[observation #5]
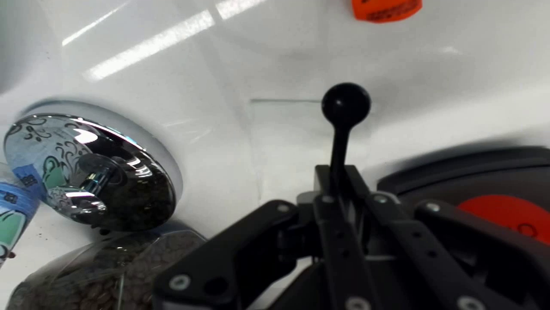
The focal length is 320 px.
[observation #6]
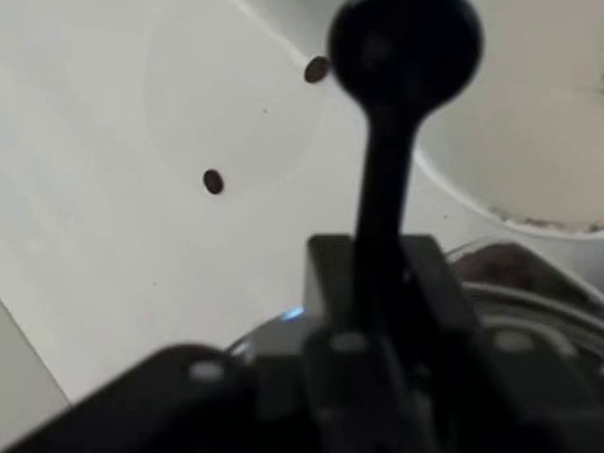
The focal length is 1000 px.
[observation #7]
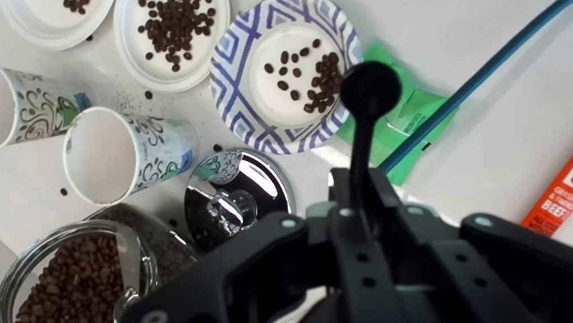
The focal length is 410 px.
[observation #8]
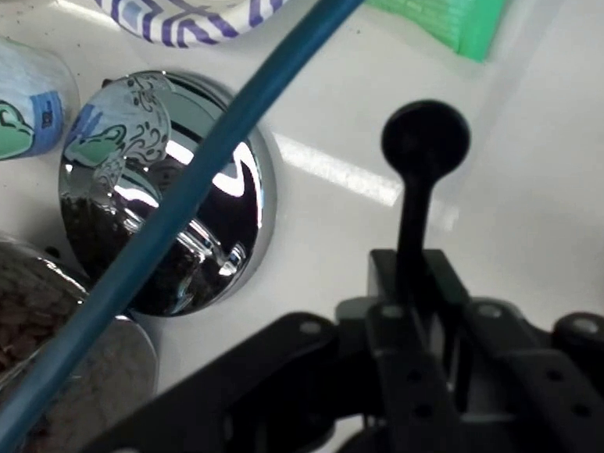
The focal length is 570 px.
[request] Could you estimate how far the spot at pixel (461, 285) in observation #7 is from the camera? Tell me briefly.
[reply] 8.9 centimeters, roughly.
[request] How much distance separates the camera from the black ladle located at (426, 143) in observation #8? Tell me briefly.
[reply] It's 14.2 centimeters away.
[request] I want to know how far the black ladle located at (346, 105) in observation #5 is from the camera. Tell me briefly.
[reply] Around 14.0 centimeters.
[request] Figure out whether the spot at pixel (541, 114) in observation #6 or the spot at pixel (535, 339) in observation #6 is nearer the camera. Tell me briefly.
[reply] It looks like the spot at pixel (535, 339) in observation #6 is nearer.
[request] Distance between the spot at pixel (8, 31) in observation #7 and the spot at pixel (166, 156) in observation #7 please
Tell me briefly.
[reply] 34.6 centimeters
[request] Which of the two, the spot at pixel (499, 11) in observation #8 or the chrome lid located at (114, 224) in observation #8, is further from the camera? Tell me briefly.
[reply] That's the chrome lid located at (114, 224) in observation #8.
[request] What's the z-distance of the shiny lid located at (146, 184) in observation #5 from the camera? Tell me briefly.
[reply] About 24.2 centimeters.
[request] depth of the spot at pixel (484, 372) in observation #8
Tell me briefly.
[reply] That's 11.7 centimeters.
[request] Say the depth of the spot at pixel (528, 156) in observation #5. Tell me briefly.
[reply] Looks like 18.6 centimeters.
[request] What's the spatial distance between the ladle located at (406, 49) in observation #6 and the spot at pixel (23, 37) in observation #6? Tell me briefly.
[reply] About 36.9 centimeters, straight-line.
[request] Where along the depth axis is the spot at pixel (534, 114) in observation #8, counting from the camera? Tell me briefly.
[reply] I'd estimate 23.7 centimeters.
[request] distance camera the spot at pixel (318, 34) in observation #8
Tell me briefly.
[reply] Around 14.3 centimeters.
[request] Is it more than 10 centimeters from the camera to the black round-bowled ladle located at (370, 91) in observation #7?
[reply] yes
